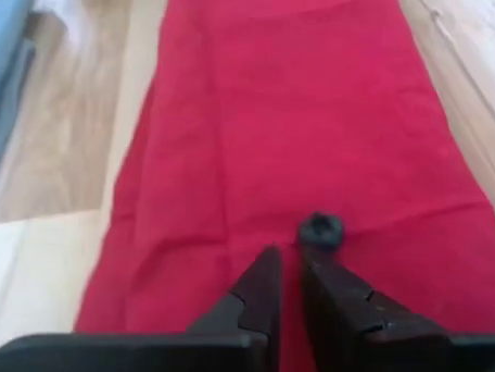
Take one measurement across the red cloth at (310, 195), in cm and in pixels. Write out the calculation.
Physical span ≈ 13.6 cm
Endpoints: (115, 195), (483, 195)
Span in the image = 483 − 115 = 368 px
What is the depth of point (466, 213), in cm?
11.8
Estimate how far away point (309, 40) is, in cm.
17.0
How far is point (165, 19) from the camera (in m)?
0.18
